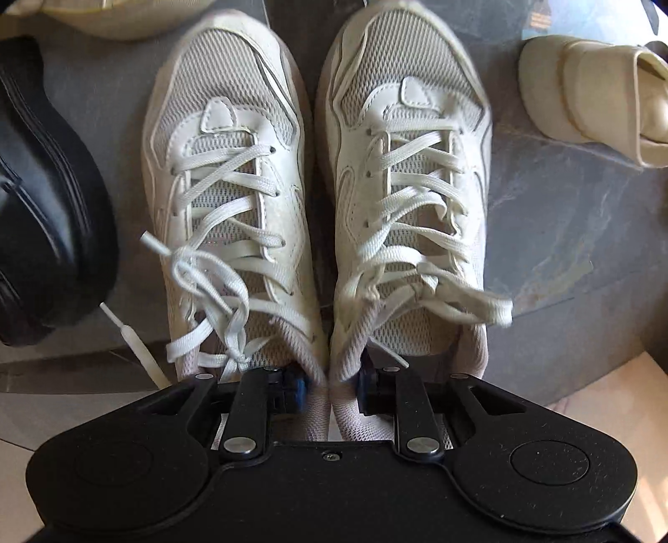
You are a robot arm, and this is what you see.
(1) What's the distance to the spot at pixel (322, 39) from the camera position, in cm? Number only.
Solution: 18.1
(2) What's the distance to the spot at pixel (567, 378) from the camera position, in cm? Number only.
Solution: 35.5
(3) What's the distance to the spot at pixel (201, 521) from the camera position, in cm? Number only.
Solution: 3.4
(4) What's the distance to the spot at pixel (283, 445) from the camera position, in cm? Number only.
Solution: 5.7
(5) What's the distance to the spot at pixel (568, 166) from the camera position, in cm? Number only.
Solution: 24.3
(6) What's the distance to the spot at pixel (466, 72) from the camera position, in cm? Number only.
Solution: 16.0
